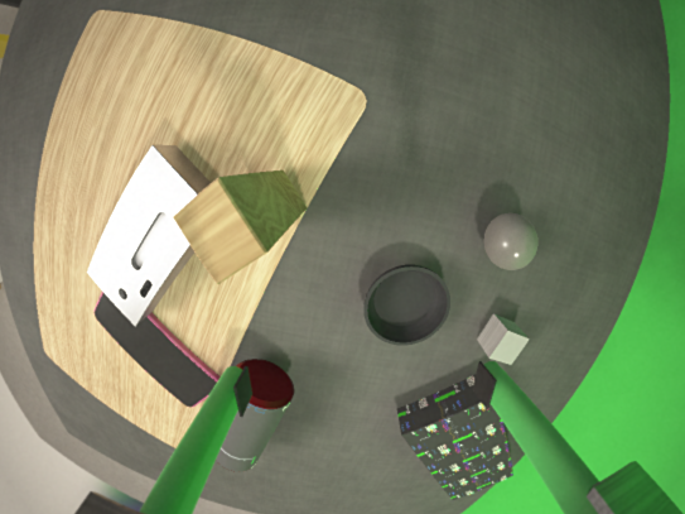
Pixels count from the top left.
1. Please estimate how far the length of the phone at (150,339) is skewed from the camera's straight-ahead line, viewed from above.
43 deg
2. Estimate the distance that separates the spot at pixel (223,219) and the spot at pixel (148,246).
13.3 cm
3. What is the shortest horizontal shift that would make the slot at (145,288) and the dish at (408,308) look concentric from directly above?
19.5 cm
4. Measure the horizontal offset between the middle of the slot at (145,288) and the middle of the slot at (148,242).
3.8 cm
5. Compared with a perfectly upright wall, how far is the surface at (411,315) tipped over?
90 deg
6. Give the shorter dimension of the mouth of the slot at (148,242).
1.2 cm
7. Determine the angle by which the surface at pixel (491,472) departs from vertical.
90 deg
